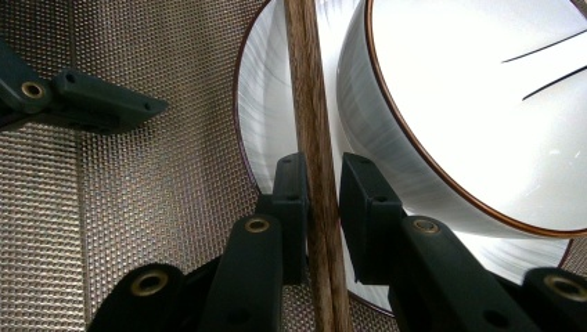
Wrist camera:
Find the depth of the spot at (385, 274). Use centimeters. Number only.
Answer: 7.6
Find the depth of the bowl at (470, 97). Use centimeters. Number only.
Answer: 13.0
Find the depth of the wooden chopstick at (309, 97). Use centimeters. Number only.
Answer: 10.6
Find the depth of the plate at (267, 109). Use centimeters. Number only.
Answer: 12.1
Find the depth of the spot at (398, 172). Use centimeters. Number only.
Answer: 9.5
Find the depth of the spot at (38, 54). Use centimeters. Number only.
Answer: 13.4
